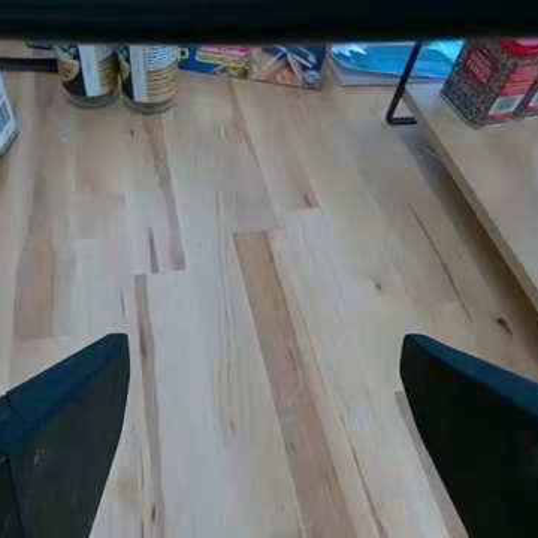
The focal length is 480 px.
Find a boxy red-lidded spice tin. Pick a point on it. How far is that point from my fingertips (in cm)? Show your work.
Where the fingertips would meet: at (270, 354), depth ≈ 10.9 cm
Boxy red-lidded spice tin: at (498, 66), depth ≈ 42.2 cm
Forward = object depth - fingertip depth = 42.2 - 10.9 = 31.3 cm
Right of the fingertips ≈ 23.2 cm
Down from the fingertips ≈ -20.0 cm
Total distance = √(forward² + right² + down²) = √(31.3² + 23.2² + (-20.0)²) = 43.8 cm
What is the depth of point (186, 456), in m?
0.311
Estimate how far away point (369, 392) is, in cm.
34.7
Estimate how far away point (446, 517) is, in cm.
30.1
